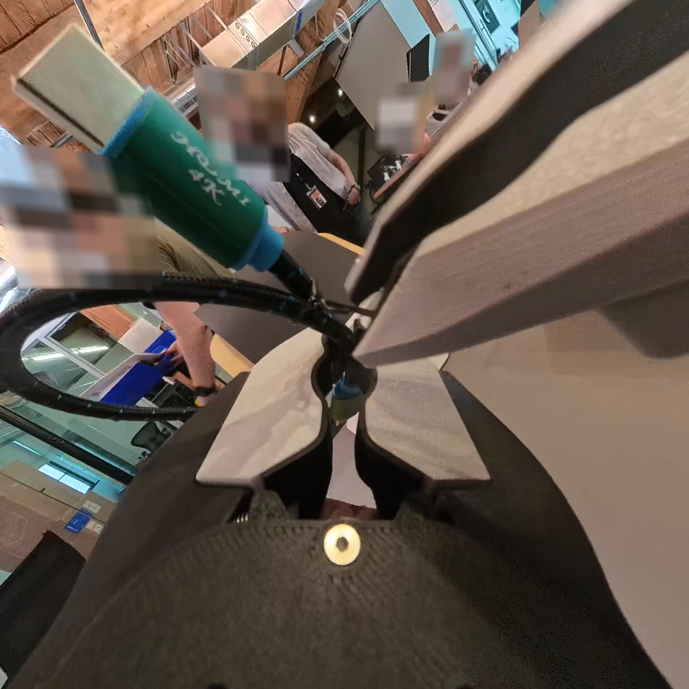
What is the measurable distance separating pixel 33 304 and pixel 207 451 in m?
0.045

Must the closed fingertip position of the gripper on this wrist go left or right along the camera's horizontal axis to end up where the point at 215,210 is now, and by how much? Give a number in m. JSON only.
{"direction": "left", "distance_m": 0.024}

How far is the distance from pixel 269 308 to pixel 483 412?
0.063m

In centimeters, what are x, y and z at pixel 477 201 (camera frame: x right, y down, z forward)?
(3.1, -3.3, 6.7)

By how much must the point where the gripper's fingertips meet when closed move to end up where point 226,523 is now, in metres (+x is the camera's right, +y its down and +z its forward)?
(-0.023, 0.045, -0.087)

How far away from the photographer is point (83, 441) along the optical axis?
426.6cm

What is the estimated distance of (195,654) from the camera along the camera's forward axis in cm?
3.8

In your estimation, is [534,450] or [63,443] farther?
[63,443]

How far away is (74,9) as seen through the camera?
2213 millimetres

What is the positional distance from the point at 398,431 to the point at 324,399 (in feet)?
0.082

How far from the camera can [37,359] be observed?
362.7 cm

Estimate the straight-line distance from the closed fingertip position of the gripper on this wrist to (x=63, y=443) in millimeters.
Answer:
1966

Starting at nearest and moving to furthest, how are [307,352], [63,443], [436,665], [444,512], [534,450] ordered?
[436,665] < [444,512] < [307,352] < [534,450] < [63,443]

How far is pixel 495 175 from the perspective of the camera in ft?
0.209

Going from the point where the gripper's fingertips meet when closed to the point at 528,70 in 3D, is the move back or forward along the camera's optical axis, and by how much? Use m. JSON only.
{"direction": "back", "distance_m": 0.086}

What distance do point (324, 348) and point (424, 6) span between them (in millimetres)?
5116

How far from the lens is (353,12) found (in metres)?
4.800

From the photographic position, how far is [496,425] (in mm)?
75

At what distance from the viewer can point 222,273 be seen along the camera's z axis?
36.06 inches

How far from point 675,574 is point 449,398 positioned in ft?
0.838

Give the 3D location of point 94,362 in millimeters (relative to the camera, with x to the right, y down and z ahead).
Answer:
(-3613, 262, 4184)

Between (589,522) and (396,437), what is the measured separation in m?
0.281

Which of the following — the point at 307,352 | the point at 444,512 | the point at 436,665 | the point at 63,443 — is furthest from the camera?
the point at 63,443

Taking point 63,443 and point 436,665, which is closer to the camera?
point 436,665

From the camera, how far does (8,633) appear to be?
84.6 centimetres

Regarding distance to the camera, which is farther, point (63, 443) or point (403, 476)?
point (63, 443)

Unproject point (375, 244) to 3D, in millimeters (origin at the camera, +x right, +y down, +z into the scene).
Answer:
(8, -25, 72)
